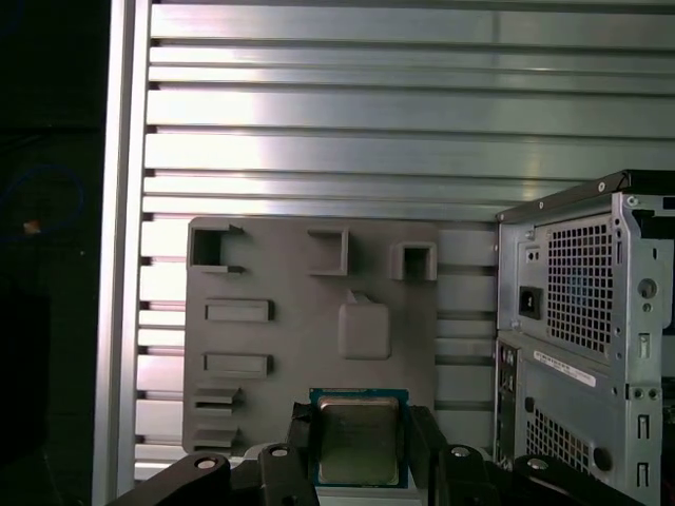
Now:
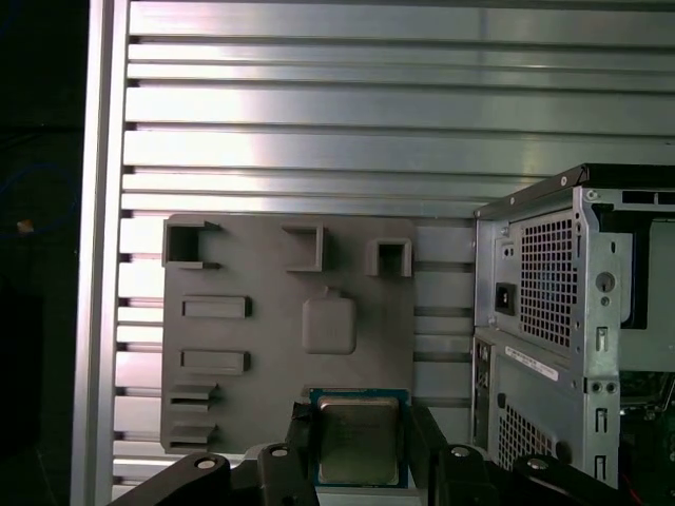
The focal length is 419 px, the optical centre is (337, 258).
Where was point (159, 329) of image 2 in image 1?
[181, 332]
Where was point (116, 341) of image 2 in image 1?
[137, 344]
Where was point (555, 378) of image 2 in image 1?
[592, 384]
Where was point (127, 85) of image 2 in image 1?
[148, 88]
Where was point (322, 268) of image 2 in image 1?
[347, 272]
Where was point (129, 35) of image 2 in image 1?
[150, 38]
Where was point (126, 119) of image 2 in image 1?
[147, 122]
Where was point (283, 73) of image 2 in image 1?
[300, 76]
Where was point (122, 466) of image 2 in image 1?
[144, 469]
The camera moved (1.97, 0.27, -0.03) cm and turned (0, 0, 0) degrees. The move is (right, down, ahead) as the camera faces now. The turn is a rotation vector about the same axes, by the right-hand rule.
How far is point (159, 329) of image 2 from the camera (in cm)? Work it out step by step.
In image 1: (181, 332)
Lens distortion: small
With the camera's turn undone = (181, 332) rotated by (0, 0, 0) degrees = (181, 332)
Shift in x = 181 - 159 = 22 px
Pixels from centre = 181 - 337 = -156 px
Depth = (focal length × move right - pixels from centre × move ahead) / shift = (419 × 1.97 - (-156) × (-0.03)) / 22 = (825.43 - 4.68) / 22 = 820.75 / 22 = 37.3 cm
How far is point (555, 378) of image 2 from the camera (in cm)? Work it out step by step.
In image 1: (592, 384)
Lens distortion: small
With the camera's turn undone = (592, 384) rotated by (0, 0, 0) degrees = (592, 384)
Shift in x = 592 - 555 = 37 px
Pixels from centre = 592 - 337 = 255 px
Depth = (focal length × move right - pixels from centre × move ahead) / shift = (419 × 1.97 - 255 × (-0.03)) / 37 = (825.43 - (-7.65)) / 37 = 833.08 / 37 = 22.5 cm
